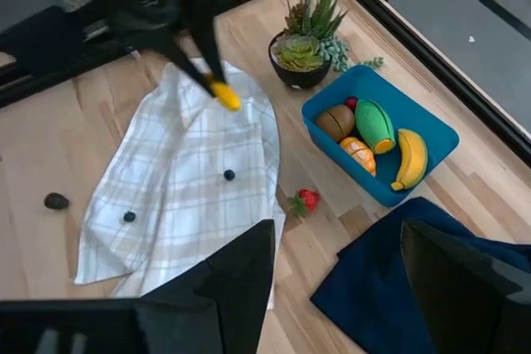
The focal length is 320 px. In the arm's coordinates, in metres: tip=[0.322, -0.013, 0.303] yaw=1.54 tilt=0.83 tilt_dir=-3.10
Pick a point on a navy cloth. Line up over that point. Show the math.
Navy cloth: pixel (384, 277)
Going straight down, the gripper lands at: (340, 308)
Error right in the picture ≈ 0.055 m
Error up in the picture ≈ 0.035 m
Picture right, in the arm's axes = (cos(yaw), sin(yaw)) = (cos(1.54), sin(1.54)) = (0.031, 1.000)
Picture up, in the arm's axes = (-sin(yaw), cos(yaw)) = (-1.000, 0.031)
Move = error right * picture right + error up * picture up = 0.055 * (0.031, 1.000) + 0.035 * (-1.000, 0.031) = (-0.033, 0.056) m
Target = tip + move = (0.322, -0.013) + (-0.033, 0.056) = (0.289, 0.043) m
Distance to move = sqrt((-0.033)^2 + 0.056^2) = 0.065 m
Lined up before moving (within 0.02 m)? 0.065 >= 0.02, so no
